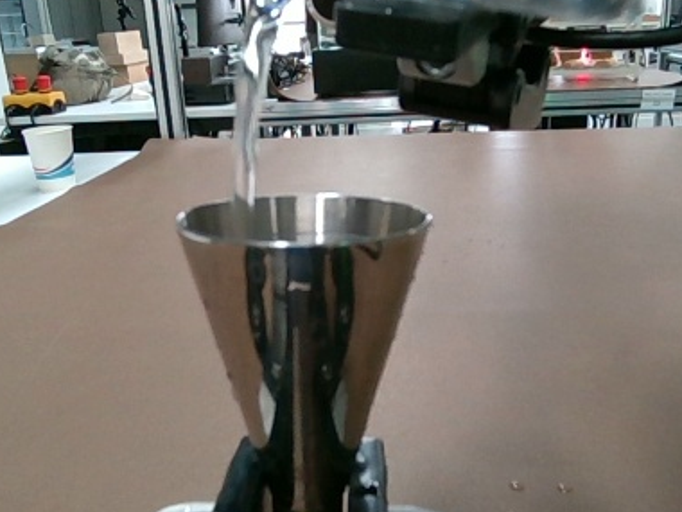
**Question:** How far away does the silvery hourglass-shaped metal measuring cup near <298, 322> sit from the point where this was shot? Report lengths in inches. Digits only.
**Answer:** 4.4

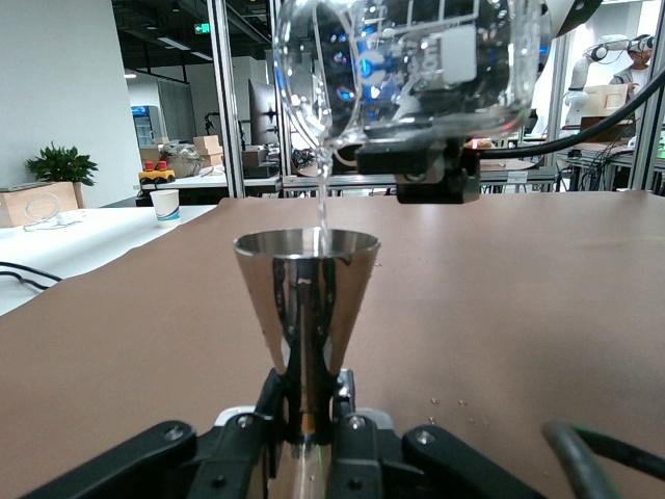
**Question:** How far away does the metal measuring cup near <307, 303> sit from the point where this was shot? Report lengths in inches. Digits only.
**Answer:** 4.4

